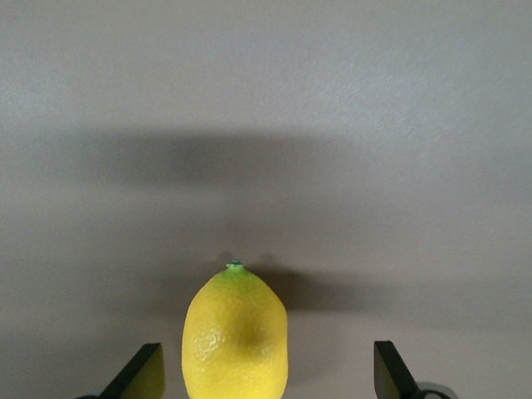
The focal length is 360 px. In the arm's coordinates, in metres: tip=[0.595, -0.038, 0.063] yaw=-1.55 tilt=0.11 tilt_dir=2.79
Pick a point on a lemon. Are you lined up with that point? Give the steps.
Lemon: at (234, 337)
Going straight down, the gripper lands at: (274, 319)
Error right in the image ≈ -0.018 m
Error up in the image ≈ -0.002 m
Image right, in the arm's axes = (cos(yaw), sin(yaw)) = (cos(-1.55), sin(-1.55)) = (0.021, -1.000)
Image up, in the arm's axes = (-sin(yaw), cos(yaw)) = (1.000, 0.021)
Move = error right · image right + error up · image up = -0.018 · (0.021, -1.000) + (-0.002) · (1.000, 0.021) = (-0.002, 0.018) m
Target = tip + move = (0.595, -0.038) + (-0.002, 0.018) = (0.593, -0.020) m
Distance to move = √((-0.002)² + 0.018²) = 0.018 m
Lined up (within 0.02 m)? 0.018 < 0.02, so yes
